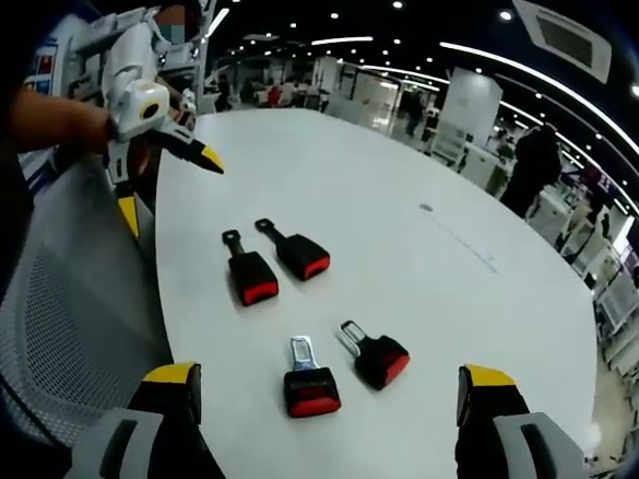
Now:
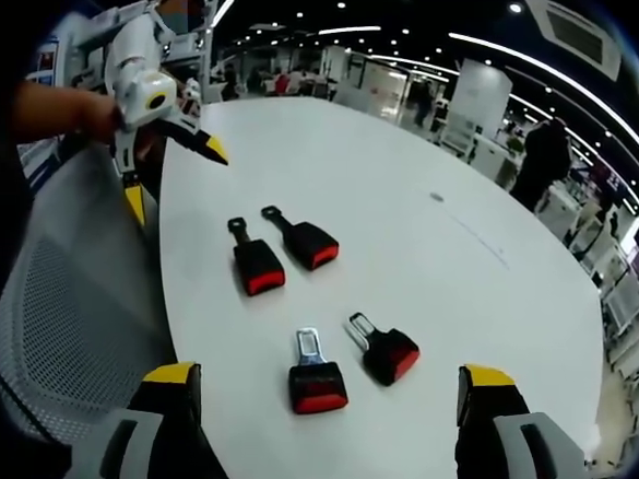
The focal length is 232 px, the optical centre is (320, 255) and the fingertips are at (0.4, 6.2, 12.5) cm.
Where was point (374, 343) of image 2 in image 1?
[365, 349]
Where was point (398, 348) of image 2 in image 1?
[388, 353]
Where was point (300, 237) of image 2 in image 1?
[293, 249]
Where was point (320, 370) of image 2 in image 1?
[314, 375]
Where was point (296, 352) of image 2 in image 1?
[290, 359]
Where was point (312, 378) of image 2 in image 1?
[306, 383]
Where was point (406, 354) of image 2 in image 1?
[397, 359]
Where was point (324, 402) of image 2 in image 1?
[318, 406]
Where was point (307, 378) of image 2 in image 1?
[301, 383]
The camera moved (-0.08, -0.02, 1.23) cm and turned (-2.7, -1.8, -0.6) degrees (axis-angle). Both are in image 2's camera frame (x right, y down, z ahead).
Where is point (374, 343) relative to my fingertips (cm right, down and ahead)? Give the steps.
Match in image 1: (365, 349)
Lens distortion: small
Without the rotation = (365, 349) rotated by (2.7, 1.8, 0.6) degrees = (371, 338)
Parallax in y = 338 - 343 = -5 px, too small to triangulate
Depth by eye: about 22.9 cm
Right of the camera: about 5.7 cm
Down from the camera: about 9.4 cm
From the fingertips = (right, down, depth) - fingertips = (5.7, 9.4, 22.9) - (0.4, 6.2, 12.5) = (5.3, 3.2, 10.4) cm
Between the fingers? no
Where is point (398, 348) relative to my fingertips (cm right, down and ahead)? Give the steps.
Match in image 1: (388, 353)
Lens distortion: small
Without the rotation = (388, 353) rotated by (2.7, 1.8, 0.6) degrees = (394, 342)
Parallax in y = 342 - 348 = -6 px, too small to triangulate
Depth by eye: about 21.7 cm
Right of the camera: about 8.0 cm
Down from the camera: about 9.6 cm
From the fingertips = (right, down, depth) - fingertips = (8.0, 9.6, 21.7) - (0.4, 6.2, 12.5) = (7.6, 3.4, 9.2) cm
Between the fingers? no
